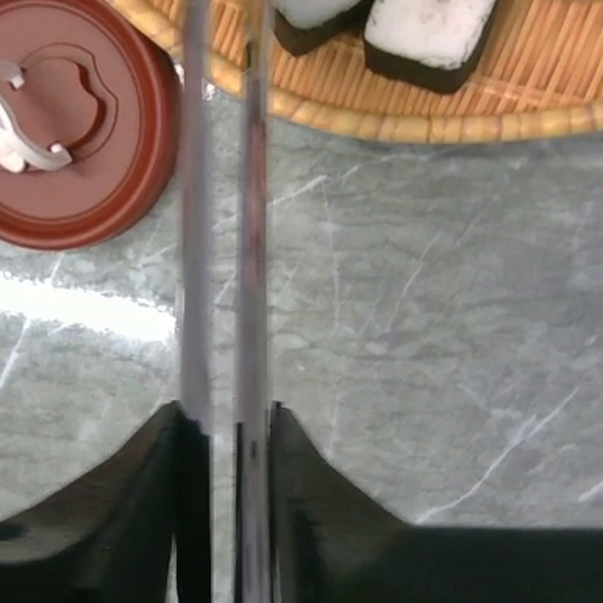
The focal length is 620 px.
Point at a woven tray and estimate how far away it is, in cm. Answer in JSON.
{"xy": [567, 66], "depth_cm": 22.1}
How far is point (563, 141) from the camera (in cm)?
25.4
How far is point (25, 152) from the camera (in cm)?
23.8
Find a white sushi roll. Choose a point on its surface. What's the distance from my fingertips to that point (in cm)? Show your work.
Where the fingertips would meet: pixel (225, 420), depth ≈ 14.9 cm
White sushi roll: pixel (428, 25), depth ≈ 21.5 cm
Forward = object depth - fingertip depth = 21.5 - 14.9 = 6.6 cm
Right of the fingertips ≈ 6.9 cm
Down from the fingertips ≈ -13.1 cm
Total distance = √(forward² + right² + down²) = √(6.6² + 6.9² + (-13.1)²) = 16.2 cm
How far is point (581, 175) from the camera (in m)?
0.257
